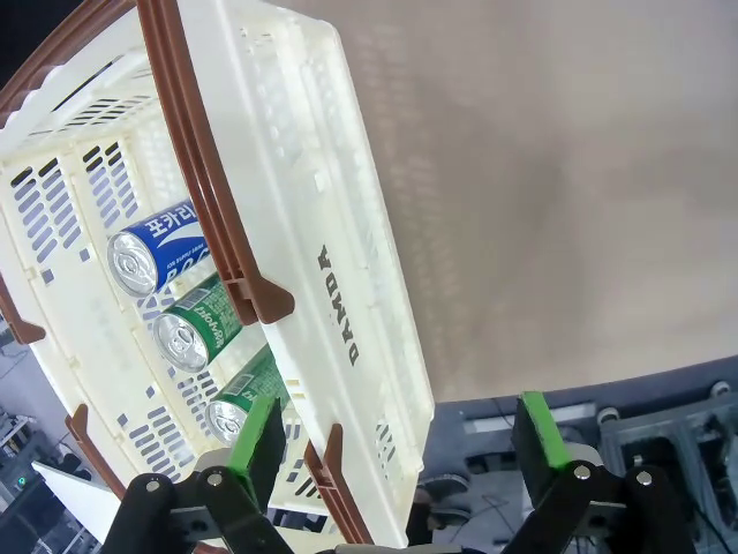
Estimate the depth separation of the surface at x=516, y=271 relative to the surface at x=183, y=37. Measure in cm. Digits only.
21.1

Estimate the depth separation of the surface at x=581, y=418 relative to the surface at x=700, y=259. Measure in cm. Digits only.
106.2

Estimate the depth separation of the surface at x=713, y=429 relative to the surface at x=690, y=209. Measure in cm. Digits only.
75.4

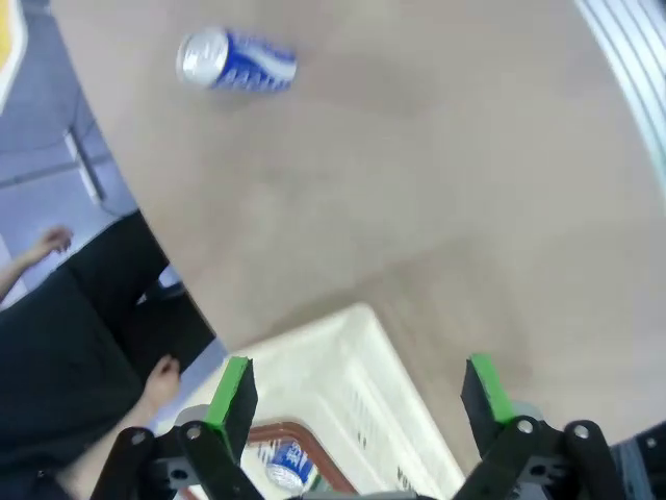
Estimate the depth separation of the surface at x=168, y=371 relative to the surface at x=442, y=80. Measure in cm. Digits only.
47.3

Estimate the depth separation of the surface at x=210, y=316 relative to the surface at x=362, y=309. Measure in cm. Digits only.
9.7

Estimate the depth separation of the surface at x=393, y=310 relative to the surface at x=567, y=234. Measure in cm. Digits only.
9.4

